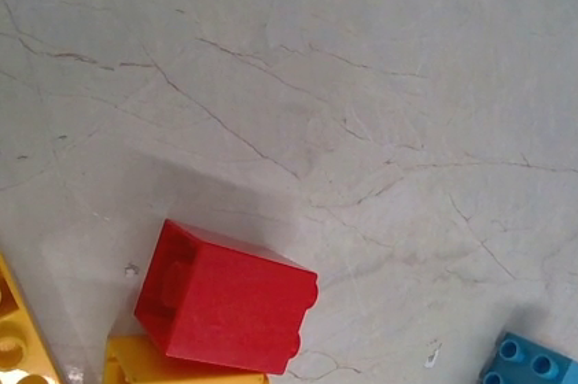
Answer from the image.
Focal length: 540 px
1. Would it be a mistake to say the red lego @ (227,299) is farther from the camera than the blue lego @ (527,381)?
yes
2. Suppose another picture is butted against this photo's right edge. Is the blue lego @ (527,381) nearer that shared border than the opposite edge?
yes
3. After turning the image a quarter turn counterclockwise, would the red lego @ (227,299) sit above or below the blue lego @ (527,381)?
below
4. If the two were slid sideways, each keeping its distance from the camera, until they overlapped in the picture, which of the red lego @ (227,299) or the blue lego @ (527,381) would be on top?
the red lego
